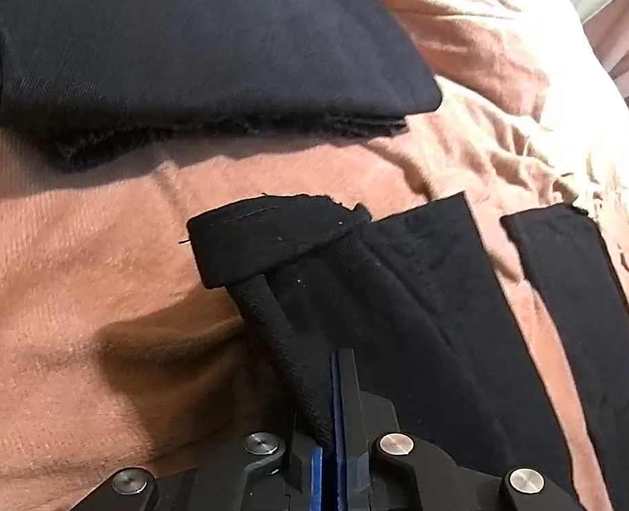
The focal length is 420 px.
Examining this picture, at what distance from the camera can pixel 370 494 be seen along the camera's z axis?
0.208 feet

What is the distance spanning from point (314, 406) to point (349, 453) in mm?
17

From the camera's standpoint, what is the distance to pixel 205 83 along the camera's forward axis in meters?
0.152

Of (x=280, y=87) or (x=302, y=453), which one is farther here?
(x=280, y=87)

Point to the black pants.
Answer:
(430, 310)

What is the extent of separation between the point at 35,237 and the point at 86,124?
0.041m

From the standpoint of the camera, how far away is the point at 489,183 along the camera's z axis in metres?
0.362

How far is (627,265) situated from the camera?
0.644 meters

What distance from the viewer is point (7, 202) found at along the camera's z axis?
11.6cm

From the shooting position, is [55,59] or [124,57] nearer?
[55,59]

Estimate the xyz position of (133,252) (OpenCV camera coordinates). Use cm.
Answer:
(-6.5, -0.1, 14.2)

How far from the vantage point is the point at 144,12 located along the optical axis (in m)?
0.141

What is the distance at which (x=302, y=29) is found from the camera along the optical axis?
0.726 feet

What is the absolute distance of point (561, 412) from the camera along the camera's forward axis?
27.9cm

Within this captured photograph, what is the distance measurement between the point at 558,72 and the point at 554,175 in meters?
0.142

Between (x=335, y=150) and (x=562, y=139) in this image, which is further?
(x=562, y=139)

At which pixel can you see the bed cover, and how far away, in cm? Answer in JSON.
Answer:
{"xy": [46, 310], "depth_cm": 11.3}

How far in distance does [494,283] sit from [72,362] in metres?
0.259

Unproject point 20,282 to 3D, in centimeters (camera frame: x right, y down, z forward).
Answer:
(-9.4, 0.9, 11.0)
